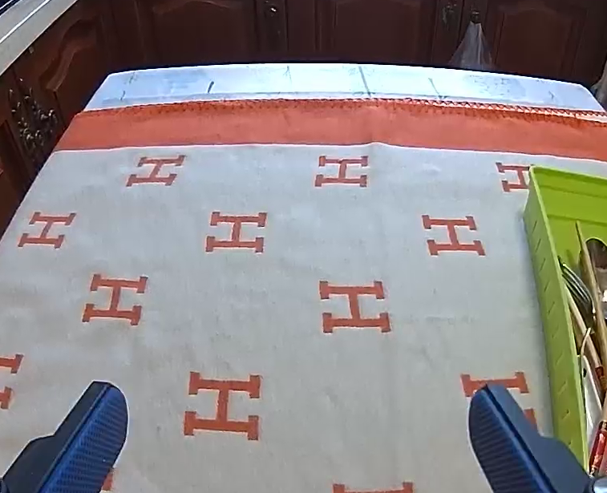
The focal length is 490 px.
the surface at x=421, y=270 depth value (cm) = 37
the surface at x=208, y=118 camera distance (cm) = 51
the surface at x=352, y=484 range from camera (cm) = 26
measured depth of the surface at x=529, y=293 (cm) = 35
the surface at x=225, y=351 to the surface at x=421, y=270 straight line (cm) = 16
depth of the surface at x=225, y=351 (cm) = 32
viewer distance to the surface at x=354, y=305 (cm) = 34
